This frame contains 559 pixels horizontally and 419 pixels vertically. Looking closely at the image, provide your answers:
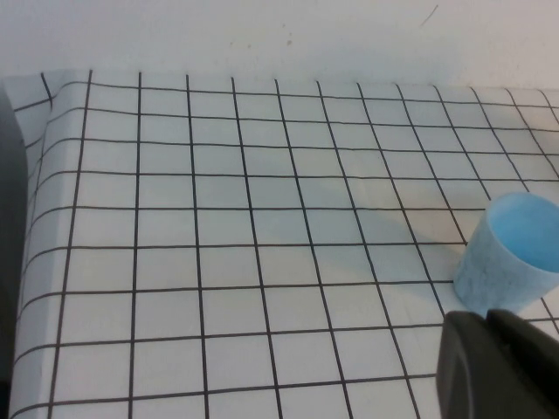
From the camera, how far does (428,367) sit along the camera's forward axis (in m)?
0.41

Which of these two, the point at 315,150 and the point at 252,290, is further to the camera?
the point at 315,150

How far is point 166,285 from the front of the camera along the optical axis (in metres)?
0.43

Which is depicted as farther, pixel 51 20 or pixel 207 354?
pixel 51 20

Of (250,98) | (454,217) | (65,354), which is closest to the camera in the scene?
(65,354)

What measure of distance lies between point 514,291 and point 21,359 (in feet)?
1.21

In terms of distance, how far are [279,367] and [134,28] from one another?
0.39m

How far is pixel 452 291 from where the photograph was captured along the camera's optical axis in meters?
0.47

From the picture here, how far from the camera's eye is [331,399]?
38.7 centimetres

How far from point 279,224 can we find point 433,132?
251 millimetres

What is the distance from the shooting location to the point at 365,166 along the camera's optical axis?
1.854 ft

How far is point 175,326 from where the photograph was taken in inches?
15.89

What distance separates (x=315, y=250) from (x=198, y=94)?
0.24 m

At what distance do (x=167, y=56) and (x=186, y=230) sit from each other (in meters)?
0.24

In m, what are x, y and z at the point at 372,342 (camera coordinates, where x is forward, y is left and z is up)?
(0.423, -0.077, -0.101)

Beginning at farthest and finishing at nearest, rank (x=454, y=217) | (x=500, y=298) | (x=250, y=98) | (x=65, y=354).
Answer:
(x=250, y=98) > (x=454, y=217) > (x=500, y=298) > (x=65, y=354)

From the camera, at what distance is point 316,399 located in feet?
1.26

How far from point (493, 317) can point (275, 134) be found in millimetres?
484

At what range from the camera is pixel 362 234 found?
1.637 feet

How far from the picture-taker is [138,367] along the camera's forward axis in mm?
378

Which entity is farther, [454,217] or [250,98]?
[250,98]

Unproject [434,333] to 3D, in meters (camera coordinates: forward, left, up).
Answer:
(0.437, -0.130, -0.097)

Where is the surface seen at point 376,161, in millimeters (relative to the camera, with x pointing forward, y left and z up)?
(574, -108, 60)
